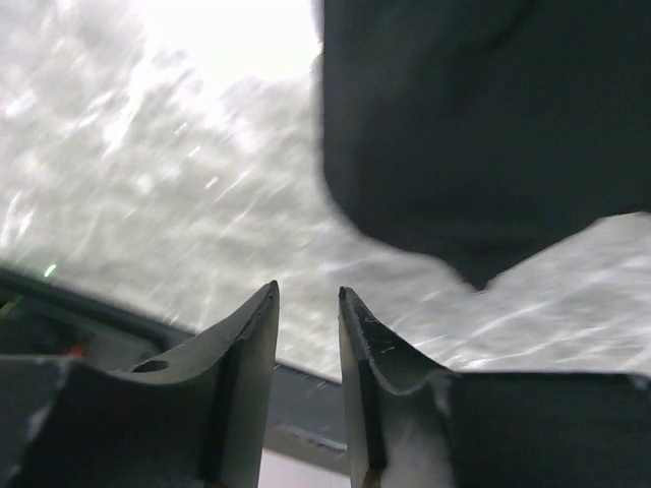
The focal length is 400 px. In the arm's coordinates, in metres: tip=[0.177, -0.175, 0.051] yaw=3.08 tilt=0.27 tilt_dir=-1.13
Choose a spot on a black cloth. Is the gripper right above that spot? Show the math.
Black cloth: at (486, 122)
Where the gripper would land: (325, 226)
Error right in the image ≈ 0.059 m
Error up in the image ≈ 0.055 m
Image right, in the arm's axes = (cos(yaw), sin(yaw)) = (cos(3.08), sin(3.08)) = (-0.998, 0.062)
Image up, in the arm's axes = (-sin(yaw), cos(yaw)) = (-0.062, -0.998)
Move = error right × image right + error up × image up = 0.059 × (-0.998, 0.062) + 0.055 × (-0.062, -0.998) = (-0.062, -0.051) m
New position = tip + move = (0.177, -0.175) + (-0.062, -0.051) = (0.115, -0.226) m
Length of the move = √((-0.062)² + (-0.051)²) = 0.080 m
Lined up (within 0.02 m)? 0.080 ≥ 0.02, so no
